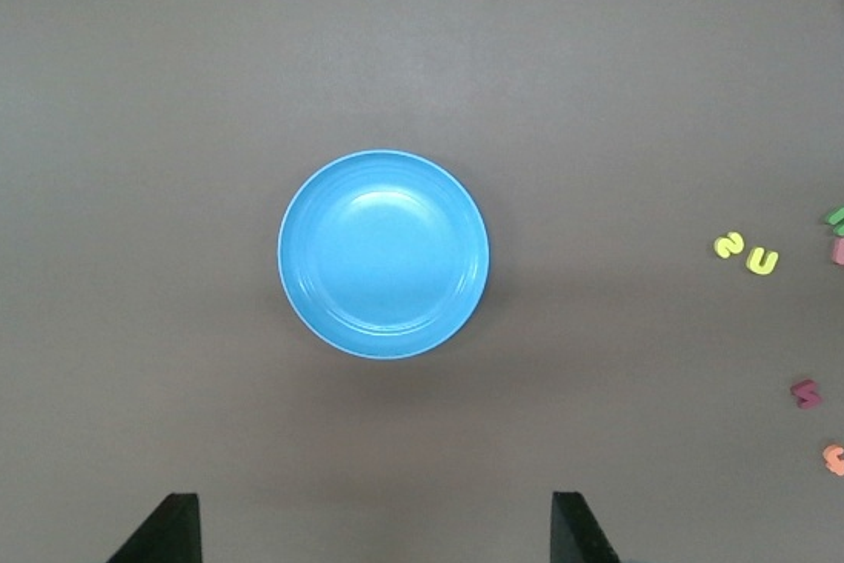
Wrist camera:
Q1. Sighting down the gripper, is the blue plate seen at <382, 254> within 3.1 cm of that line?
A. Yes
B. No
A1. B. No

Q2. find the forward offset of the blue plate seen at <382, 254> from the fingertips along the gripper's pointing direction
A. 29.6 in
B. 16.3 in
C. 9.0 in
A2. B. 16.3 in

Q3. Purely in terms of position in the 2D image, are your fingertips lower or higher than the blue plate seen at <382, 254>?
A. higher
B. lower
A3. B. lower

